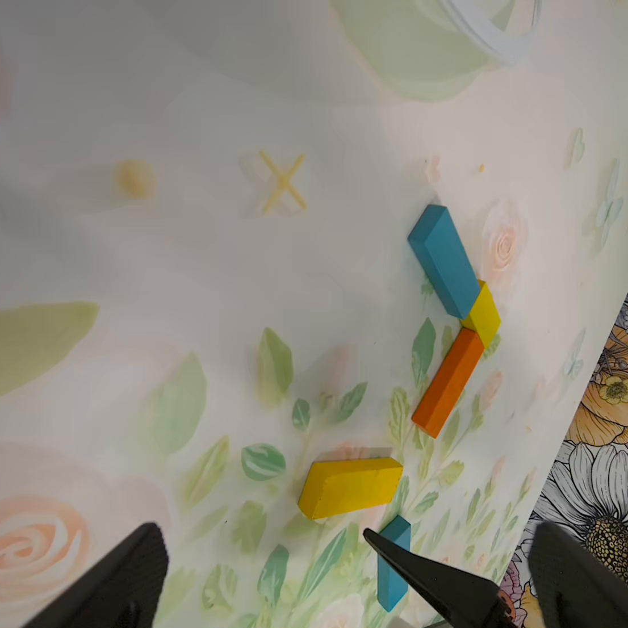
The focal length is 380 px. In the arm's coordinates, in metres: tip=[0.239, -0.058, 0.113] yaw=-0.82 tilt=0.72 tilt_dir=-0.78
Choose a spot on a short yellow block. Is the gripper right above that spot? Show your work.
Short yellow block: pixel (482, 313)
Going straight down, the gripper lands at: (192, 369)
Offset right in the image ≈ 0.234 m
Offset up in the image ≈ -0.041 m, ignoring height (the point only appears above the landing spot because of the viewpoint)
Image right, in the arm's axes = (cos(yaw), sin(yaw)) = (cos(-0.82), sin(-0.82)) = (0.682, -0.731)
Image up, in the arm's axes = (-sin(yaw), cos(yaw)) = (0.731, 0.682)
Move = offset right × image right + offset up × image up = 0.234 × (0.682, -0.731) + (-0.041) × (0.731, 0.682) = (0.130, -0.199) m
Goal = tip + move = (0.239, -0.058) + (0.130, -0.199) = (0.369, -0.257) m
Length of the move = √(0.130² + (-0.199)²) = 0.238 m
Lined up (within 0.02 m)? 0.238 ≥ 0.02, so no
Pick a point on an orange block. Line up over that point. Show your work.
Orange block: pixel (448, 384)
Going straight down, the gripper lands at: (192, 369)
Offset right in the image ≈ 0.191 m
Offset up in the image ≈ -0.088 m
Image right, in the arm's axes = (cos(yaw), sin(yaw)) = (cos(-0.82), sin(-0.82)) = (0.682, -0.731)
Image up, in the arm's axes = (-sin(yaw), cos(yaw)) = (0.731, 0.682)
Move = offset right × image right + offset up × image up = 0.191 × (0.682, -0.731) + (-0.088) × (0.731, 0.682) = (0.066, -0.200) m
Goal = tip + move = (0.239, -0.058) + (0.066, -0.200) = (0.305, -0.258) m
Length of the move = √(0.066² + (-0.200)²) = 0.211 m
Lined up before moving (within 0.02 m)? 0.211 ≥ 0.02, so no
